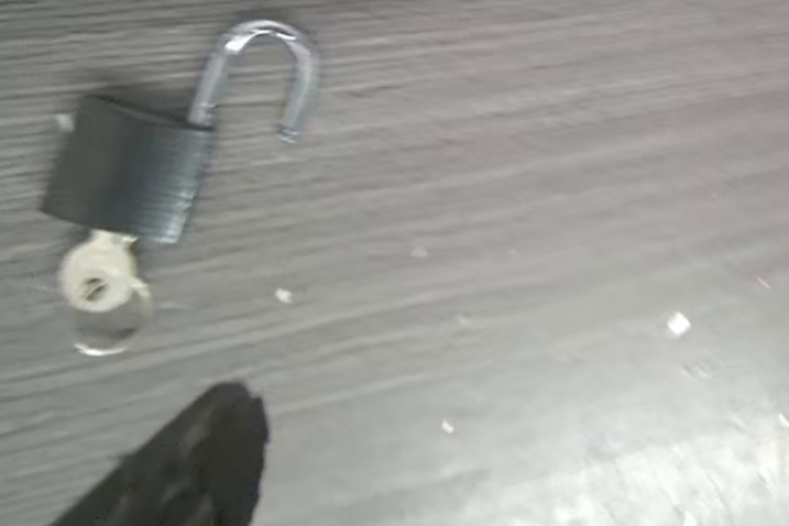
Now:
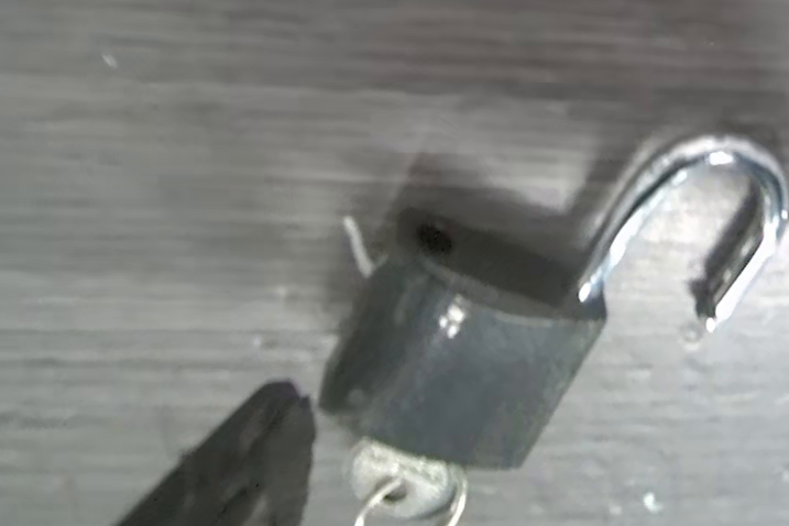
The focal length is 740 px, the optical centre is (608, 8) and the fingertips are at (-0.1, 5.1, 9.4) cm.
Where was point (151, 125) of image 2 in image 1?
out of view
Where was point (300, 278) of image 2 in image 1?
[33, 160]
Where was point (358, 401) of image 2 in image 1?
[64, 194]
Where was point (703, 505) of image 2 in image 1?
[319, 294]
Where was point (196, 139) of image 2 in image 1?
out of view
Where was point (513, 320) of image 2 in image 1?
[154, 130]
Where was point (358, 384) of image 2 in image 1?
[65, 187]
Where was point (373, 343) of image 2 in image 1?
[74, 157]
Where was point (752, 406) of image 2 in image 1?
[334, 207]
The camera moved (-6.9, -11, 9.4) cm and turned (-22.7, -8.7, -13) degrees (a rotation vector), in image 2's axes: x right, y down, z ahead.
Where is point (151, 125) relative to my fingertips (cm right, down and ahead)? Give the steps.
Same point in image 1: out of view, so can't triangulate
Depth by eye ≈ 9.8 cm
Right of the camera = (x - centre x) * depth / focal length = (151 - 608) * 9.8 / 740 = -6.1 cm
Down from the camera = (y - centre y) * depth / focal length = (125 - 8) * 9.8 / 740 = 1.5 cm
From the fingertips = (right, down, depth) - fingertips = (-6.1, 1.5, 9.8) - (-0.1, 5.1, 9.4) = (-6.0, -3.6, 0.4) cm
Would closing now pinch that exact spot? no
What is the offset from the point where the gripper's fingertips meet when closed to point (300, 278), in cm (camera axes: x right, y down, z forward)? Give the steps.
Same point in image 1: (33, 160)
Lens distortion: small
Without the rotation = (33, 160) rotated by (22.7, 8.7, 13) degrees = (196, -249)
Parallax in y = -249 - 278 = -527 px
Pixels from centre = -249 - 8 = -257 px
Depth = (focal length * move down - pixels from centre * move ahead) / parallax = (740 * (-11) - (-257) * 9.4) / (-527) = (-8140 - (-2415.8)) / (-527) = -5724.2 / (-527) = 10.9 cm
Right of the camera ≈ -4.6 cm
Down from the camera ≈ 3.7 cm
From the fingertips = (right, down, depth) - fingertips = (-4.6, 3.7, 10.9) - (-0.1, 5.1, 9.4) = (-4.5, -1.4, 1.5) cm
Would closing now pinch that exact spot? no
